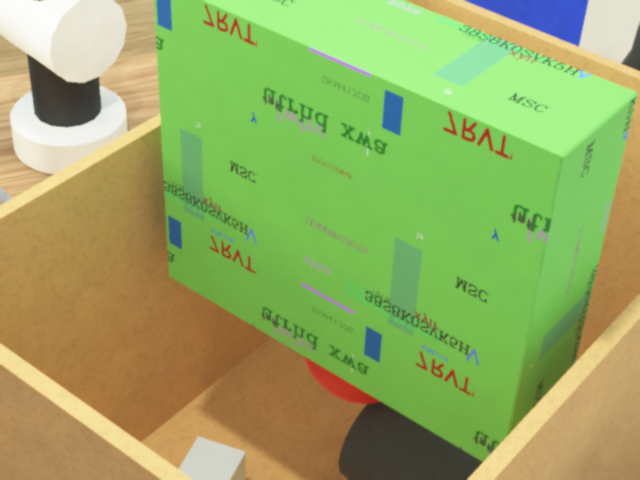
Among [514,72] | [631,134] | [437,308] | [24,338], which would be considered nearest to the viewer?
[514,72]

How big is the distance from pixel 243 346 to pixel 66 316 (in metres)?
0.184

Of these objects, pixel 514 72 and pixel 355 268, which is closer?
pixel 514 72

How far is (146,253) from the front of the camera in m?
0.655

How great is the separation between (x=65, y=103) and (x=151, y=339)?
291 mm

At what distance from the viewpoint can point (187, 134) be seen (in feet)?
1.899

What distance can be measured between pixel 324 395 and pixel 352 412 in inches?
0.88

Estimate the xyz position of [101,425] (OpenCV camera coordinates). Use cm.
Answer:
(-8.3, 7.0, 46.0)

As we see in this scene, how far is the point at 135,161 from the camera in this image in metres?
0.613

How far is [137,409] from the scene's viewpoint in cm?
71.7

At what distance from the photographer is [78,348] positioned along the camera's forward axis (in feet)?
2.112

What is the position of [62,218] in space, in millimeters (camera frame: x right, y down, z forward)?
(-124, -10, 587)

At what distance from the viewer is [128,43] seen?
2.648m

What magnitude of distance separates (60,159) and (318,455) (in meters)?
0.337

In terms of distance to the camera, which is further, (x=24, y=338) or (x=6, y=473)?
(x=24, y=338)

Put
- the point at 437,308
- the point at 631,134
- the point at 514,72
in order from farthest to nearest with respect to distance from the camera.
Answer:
the point at 631,134 > the point at 437,308 > the point at 514,72

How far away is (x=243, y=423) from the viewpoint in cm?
75.2

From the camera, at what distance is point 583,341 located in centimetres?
79.5

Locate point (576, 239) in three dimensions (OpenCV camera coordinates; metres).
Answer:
(0.104, 0.000, 0.494)

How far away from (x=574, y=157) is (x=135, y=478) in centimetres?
20.3

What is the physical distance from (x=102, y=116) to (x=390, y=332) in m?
0.464

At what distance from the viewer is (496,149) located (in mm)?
460
